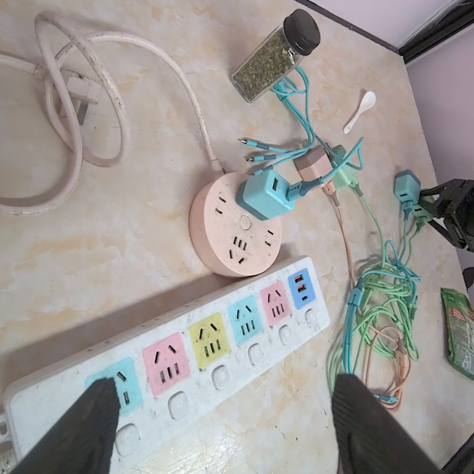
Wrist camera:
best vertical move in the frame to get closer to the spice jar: up
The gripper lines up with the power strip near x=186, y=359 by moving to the left.
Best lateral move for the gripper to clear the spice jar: left.
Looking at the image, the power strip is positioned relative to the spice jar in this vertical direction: down.
